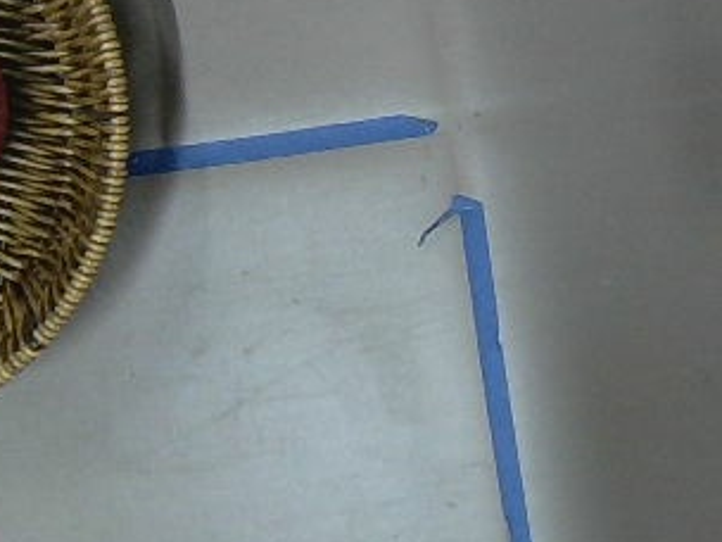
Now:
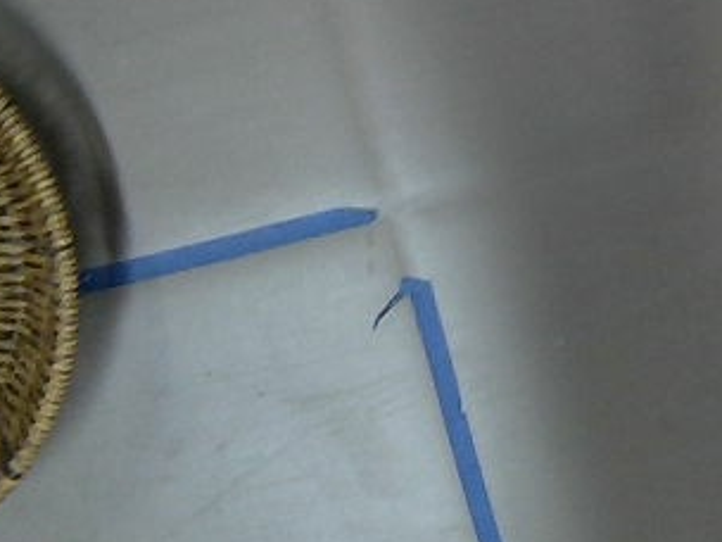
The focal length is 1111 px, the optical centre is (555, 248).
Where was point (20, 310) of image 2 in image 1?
[64, 184]
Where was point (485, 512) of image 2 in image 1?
[511, 451]
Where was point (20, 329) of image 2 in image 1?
[62, 204]
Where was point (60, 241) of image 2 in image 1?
[115, 104]
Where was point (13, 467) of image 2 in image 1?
[35, 337]
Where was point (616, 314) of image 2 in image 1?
[669, 257]
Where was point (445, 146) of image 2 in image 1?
[514, 62]
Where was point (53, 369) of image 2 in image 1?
[90, 239]
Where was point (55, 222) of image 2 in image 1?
[113, 84]
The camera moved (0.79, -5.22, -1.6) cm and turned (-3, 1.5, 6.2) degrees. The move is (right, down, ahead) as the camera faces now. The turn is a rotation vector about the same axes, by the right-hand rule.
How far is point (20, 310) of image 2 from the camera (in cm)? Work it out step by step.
Same point in image 1: (64, 184)
Lens distortion: small
Corrected for the turn = (64, 184) rotated by (3, -1.5, -6.2) degrees = (20, 180)
Shift in y = 180 - 310 = -130 px
Pixels from centre = 180 - 248 = -68 px
Depth = (focal length * move down - pixels from centre * move ahead) / shift = (1111 * (-5.22) - (-68) * (-1.6)) / (-130) = (-5799.42 - 108.8) / (-130) = -5908.22 / (-130) = 45.4 cm
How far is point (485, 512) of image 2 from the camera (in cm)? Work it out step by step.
Same point in image 1: (511, 451)
Lens distortion: small
Corrected for the turn = (511, 451) rotated by (3, -1.5, -6.2) degrees = (501, 397)
Shift in y = 397 - 512 = -115 px
Pixels from centre = 397 - 248 = 149 px
Depth = (focal length * move down - pixels from centre * move ahead) / shift = (1111 * (-5.22) - 149 * (-1.6)) / (-115) = (-5799.42 - (-238.4)) / (-115) = -5561.02 / (-115) = 48.4 cm
